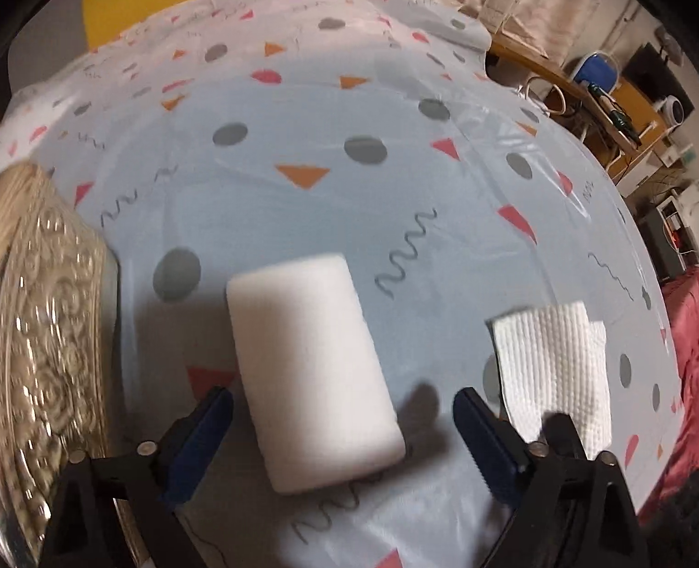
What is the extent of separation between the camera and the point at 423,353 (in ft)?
0.466

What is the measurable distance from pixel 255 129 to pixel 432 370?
0.688 ft

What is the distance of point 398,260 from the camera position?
16.2cm

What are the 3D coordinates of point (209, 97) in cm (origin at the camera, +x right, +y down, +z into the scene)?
(-13.0, -18.2, 20.1)

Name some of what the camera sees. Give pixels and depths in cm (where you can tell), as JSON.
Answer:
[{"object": "red cover", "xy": [693, 354]}, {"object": "white waffle cloth", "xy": [553, 370], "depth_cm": 12.8}, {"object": "embossed silver tray", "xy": [47, 354]}, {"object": "white sponge block", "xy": [315, 370], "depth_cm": 9.9}, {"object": "patterned tablecloth", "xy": [299, 216], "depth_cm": 16.3}]

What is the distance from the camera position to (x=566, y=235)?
202mm

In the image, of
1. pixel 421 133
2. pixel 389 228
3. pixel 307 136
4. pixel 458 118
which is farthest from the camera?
pixel 458 118

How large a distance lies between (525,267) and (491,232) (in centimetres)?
3.6

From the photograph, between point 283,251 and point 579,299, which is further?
point 579,299

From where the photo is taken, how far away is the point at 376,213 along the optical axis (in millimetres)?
172

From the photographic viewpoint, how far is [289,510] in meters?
0.100

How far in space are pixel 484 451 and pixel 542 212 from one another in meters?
0.218

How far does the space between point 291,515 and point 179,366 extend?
0.093 meters

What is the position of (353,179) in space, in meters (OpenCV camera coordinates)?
(0.003, -0.071, 0.181)

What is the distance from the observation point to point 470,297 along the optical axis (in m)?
0.160

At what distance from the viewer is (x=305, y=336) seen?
0.103m

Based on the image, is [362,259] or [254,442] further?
[362,259]

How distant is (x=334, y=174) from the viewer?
18.0 cm
